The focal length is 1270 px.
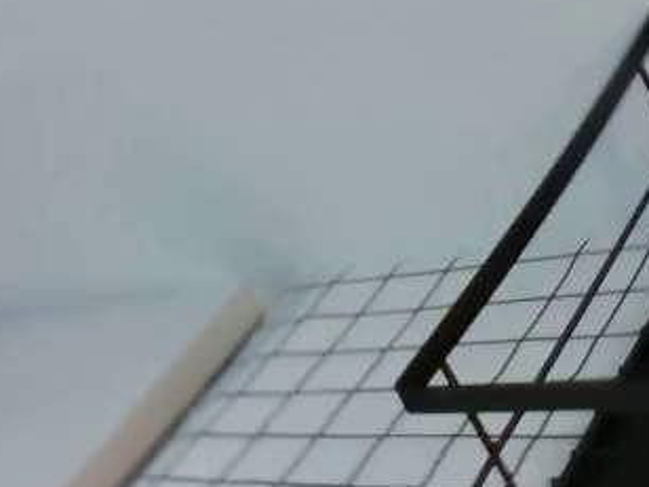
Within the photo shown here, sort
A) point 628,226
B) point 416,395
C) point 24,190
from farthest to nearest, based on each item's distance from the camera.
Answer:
1. point 24,190
2. point 628,226
3. point 416,395

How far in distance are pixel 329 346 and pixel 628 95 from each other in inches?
9.95

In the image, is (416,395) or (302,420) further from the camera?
(302,420)

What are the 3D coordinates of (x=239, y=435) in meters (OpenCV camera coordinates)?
(-0.053, 0.119, 0.784)

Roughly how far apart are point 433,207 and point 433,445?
206 millimetres

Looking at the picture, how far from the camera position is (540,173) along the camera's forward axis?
76.8 cm

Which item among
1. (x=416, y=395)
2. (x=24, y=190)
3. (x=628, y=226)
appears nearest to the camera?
(x=416, y=395)

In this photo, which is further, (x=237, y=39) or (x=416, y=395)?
(x=237, y=39)

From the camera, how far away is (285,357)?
0.843 meters

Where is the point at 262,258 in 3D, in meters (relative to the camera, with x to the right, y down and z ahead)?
(-0.046, 0.011, 0.949)

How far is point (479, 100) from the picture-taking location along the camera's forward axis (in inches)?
29.80

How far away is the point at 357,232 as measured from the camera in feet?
2.901

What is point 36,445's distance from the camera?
87.9 centimetres

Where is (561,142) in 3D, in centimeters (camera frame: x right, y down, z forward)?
(13.9, -5.9, 74.7)

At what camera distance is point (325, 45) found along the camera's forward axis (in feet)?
2.567

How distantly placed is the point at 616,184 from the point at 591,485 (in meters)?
0.252

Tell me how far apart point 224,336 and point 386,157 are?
0.651ft

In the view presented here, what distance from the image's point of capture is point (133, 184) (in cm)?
95.6

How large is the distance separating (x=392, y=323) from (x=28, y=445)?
0.899 feet

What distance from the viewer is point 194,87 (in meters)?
0.857

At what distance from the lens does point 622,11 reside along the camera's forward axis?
676mm

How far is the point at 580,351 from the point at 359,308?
20.4cm
